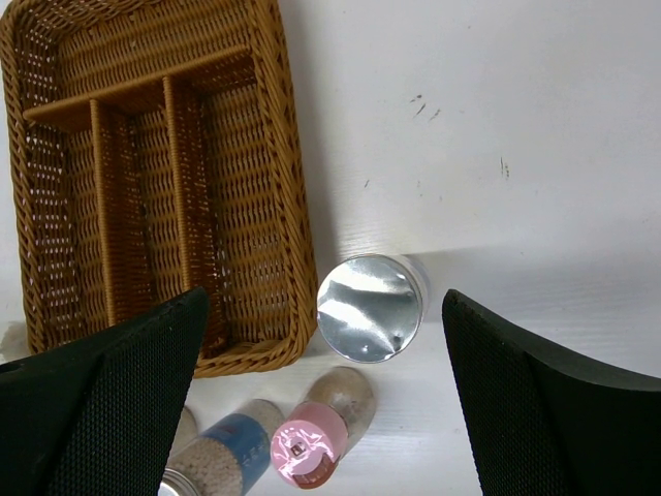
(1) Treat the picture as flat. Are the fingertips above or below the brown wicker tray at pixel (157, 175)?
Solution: Below
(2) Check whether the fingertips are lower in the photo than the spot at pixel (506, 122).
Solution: Yes
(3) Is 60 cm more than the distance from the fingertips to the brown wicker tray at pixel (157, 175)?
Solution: Yes
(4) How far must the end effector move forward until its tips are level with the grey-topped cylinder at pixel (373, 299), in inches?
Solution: 1.3 in
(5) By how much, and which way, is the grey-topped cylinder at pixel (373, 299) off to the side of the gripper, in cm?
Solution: Right 2.3 cm
